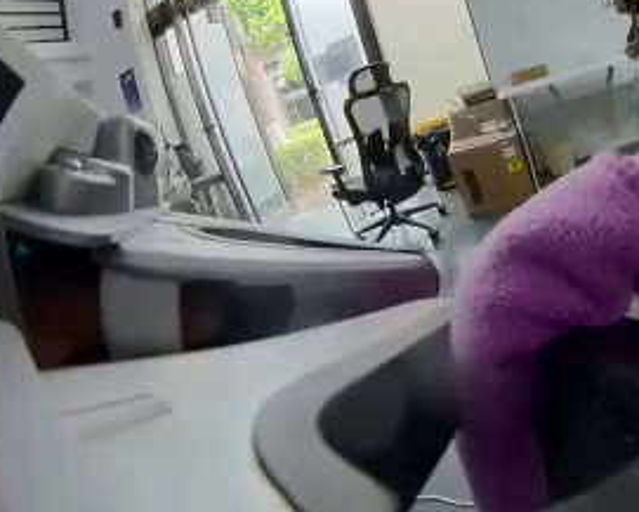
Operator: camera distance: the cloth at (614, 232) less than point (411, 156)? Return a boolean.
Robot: True
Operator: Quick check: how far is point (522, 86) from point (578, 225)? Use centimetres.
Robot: About 228.1 cm apart.
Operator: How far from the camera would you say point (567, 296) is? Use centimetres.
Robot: Roughly 6.6 cm from the viewpoint.
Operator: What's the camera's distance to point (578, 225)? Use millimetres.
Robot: Roughly 61 mm from the viewpoint.
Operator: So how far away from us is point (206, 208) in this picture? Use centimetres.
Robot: I'd estimate 408.5 cm.
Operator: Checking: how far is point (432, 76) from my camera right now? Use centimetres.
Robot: Point (432, 76) sits about 272.3 cm away.
